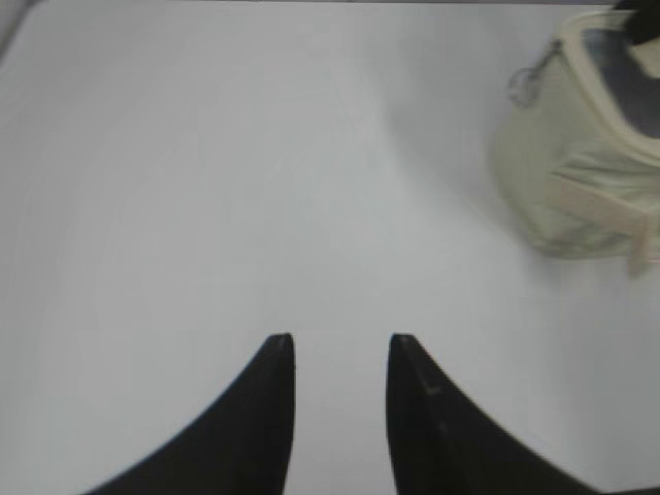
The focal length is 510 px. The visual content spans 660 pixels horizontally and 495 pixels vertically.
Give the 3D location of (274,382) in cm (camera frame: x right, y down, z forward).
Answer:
(-1.0, 2.8, 9.2)

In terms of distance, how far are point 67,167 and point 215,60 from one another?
17.5 cm

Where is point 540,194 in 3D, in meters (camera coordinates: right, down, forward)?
(0.164, -0.028, 0.397)

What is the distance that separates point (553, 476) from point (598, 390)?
0.34m

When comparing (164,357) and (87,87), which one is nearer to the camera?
(164,357)

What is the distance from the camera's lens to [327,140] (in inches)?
18.20

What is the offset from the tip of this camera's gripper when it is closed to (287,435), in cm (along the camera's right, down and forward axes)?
(-1.1, 0.7, -1.5)

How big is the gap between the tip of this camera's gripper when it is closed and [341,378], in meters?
0.23

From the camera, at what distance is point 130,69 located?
0.49 metres

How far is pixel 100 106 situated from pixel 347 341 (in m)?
0.31

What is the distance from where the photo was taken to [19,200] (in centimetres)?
40.5

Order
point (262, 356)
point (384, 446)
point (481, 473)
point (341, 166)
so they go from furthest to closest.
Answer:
point (341, 166) → point (384, 446) → point (262, 356) → point (481, 473)

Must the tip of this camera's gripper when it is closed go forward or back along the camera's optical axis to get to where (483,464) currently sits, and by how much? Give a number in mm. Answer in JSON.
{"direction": "back", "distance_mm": 51}

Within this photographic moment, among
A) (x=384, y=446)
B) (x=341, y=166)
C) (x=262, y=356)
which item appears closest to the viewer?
(x=262, y=356)

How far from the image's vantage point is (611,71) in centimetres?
37.5

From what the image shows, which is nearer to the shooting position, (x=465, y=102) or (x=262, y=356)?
(x=262, y=356)

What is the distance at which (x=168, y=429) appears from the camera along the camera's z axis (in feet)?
1.04

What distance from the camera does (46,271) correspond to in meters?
0.37

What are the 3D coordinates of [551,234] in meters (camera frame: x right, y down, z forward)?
(0.175, 0.003, 0.405)

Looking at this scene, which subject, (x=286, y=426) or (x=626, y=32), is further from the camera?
(x=626, y=32)

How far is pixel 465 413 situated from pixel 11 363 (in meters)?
0.34

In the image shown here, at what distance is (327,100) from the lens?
1.618 feet

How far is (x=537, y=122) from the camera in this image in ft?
1.28

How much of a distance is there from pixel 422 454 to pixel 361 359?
0.27 meters

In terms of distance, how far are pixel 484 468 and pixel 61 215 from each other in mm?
406

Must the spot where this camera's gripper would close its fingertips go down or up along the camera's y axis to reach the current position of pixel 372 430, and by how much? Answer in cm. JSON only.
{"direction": "down", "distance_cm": 9.3}

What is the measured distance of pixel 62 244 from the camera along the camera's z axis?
38.5 centimetres
